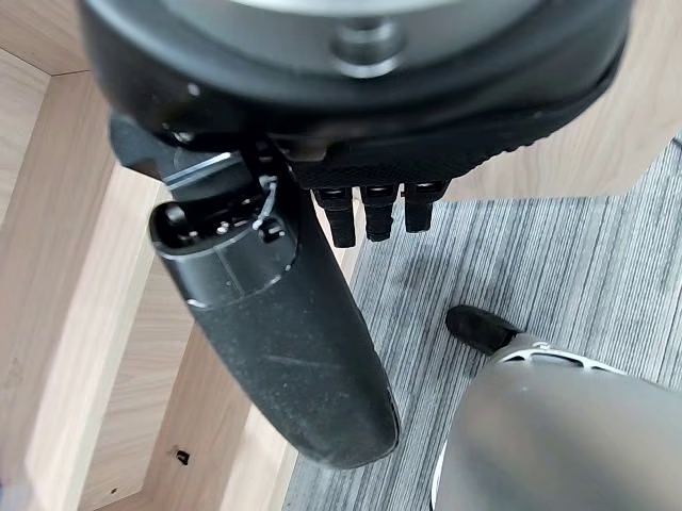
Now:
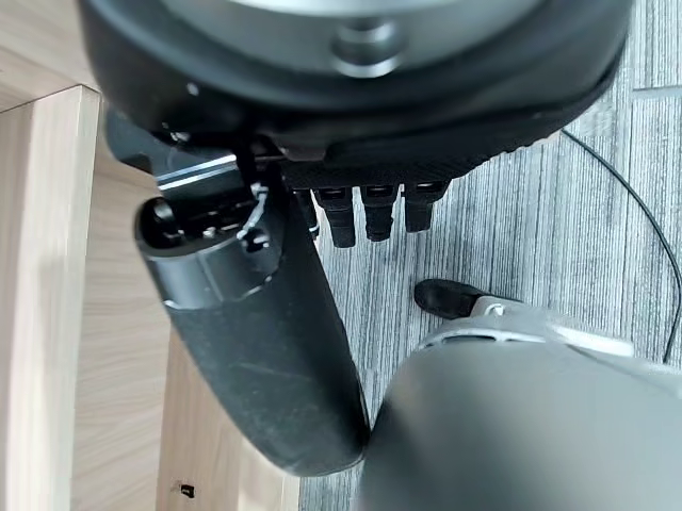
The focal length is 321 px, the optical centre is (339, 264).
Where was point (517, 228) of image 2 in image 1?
[566, 273]
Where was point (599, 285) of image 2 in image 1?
[639, 349]
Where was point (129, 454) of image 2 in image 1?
[138, 408]
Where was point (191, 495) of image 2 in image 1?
[185, 462]
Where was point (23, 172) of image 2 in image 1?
hidden
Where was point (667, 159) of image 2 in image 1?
out of view
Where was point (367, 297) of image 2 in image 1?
[397, 310]
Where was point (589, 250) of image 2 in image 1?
[637, 311]
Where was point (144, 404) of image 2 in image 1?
[162, 364]
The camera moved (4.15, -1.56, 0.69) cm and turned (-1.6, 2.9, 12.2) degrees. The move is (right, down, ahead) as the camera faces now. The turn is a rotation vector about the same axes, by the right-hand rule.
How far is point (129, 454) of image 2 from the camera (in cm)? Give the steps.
In image 1: (138, 408)
Lens distortion: small
Corrected for the turn = (138, 408) rotated by (1.6, -2.9, -12.2) degrees = (153, 443)
Shift in x = 153 - 129 = 24 px
Pixels from centre = 153 - 339 = -186 px
Depth = (focal length × move right - pixels from centre × move ahead) / shift = (321 × 4.15 - (-186) × 0.69) / 24 = (1332.15 - (-128.34)) / 24 = 1460.49 / 24 = 60.9 cm
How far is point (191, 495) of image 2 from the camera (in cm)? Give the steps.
In image 1: (185, 462)
Lens distortion: small
Corrected for the turn = (185, 462) rotated by (1.6, -2.9, -12.2) degrees = (213, 484)
Shift in x = 213 - 191 = 22 px
Pixels from centre = 213 - 339 = -126 px
Depth = (focal length × move right - pixels from centre × move ahead) / shift = (321 × 4.15 - (-126) × 0.69) / 22 = (1332.15 - (-86.94)) / 22 = 1419.09 / 22 = 64.5 cm
